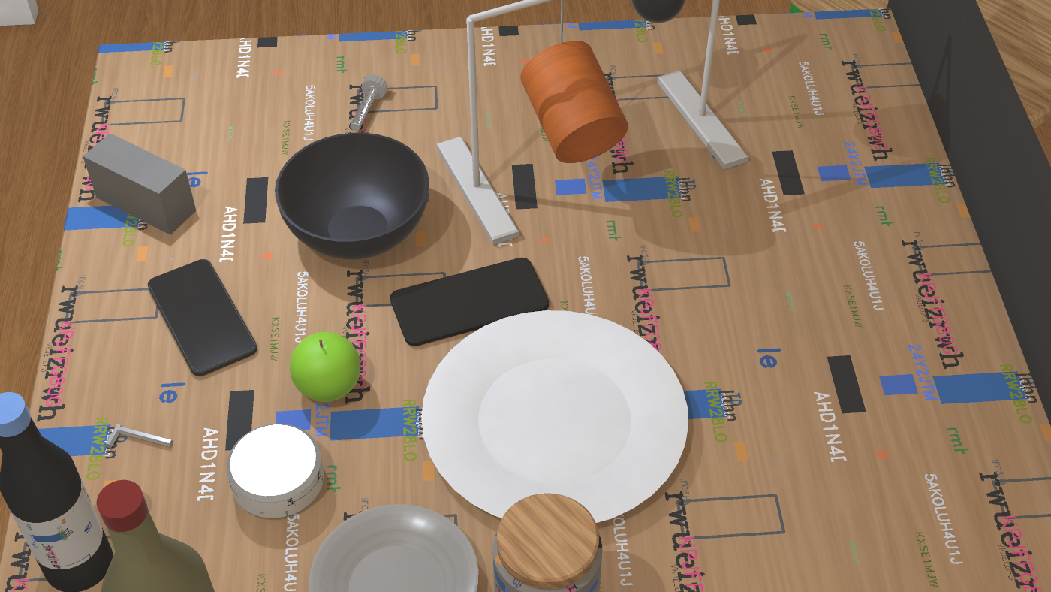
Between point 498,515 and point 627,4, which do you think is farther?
point 627,4

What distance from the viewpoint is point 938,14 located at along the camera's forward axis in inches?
62.17

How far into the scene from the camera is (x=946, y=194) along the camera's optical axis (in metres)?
1.54

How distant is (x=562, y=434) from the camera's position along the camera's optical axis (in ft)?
4.35

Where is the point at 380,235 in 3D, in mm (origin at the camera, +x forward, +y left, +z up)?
(1406, 144, 60)

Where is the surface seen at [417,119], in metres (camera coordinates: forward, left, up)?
(1.614, 0.124, 0.202)

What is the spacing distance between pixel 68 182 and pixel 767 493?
1650 mm

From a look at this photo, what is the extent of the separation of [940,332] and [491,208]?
1.576 feet

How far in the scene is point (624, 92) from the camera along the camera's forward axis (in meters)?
1.65

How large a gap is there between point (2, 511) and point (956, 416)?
1.40 meters

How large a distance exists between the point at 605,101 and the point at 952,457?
18.92 inches

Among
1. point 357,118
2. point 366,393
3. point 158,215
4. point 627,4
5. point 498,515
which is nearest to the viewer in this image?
point 498,515

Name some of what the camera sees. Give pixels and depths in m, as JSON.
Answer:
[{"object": "block", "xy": [140, 183], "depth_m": 1.459}, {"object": "bottle", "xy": [49, 502], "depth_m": 1.120}]

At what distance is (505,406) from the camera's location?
4.416 feet

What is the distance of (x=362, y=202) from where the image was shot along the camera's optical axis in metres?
1.52

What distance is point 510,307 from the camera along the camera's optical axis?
55.94 inches

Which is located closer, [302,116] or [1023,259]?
[1023,259]

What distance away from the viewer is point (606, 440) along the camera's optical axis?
4.332 ft
